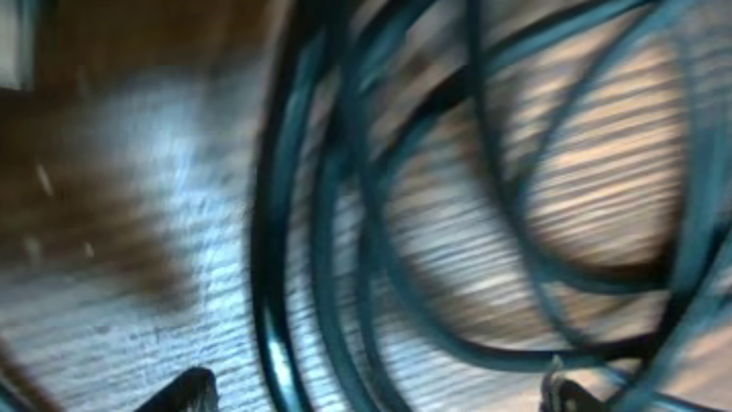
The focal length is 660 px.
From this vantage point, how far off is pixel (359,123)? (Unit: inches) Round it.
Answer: approx. 4 inches
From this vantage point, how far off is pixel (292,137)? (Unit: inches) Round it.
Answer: approx. 4 inches
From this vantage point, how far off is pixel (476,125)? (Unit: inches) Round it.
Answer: approx. 4 inches
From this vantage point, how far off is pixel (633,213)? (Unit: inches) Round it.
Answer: approx. 5 inches
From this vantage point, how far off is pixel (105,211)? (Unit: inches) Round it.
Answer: approx. 4 inches
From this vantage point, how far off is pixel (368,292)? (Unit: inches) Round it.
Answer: approx. 4 inches
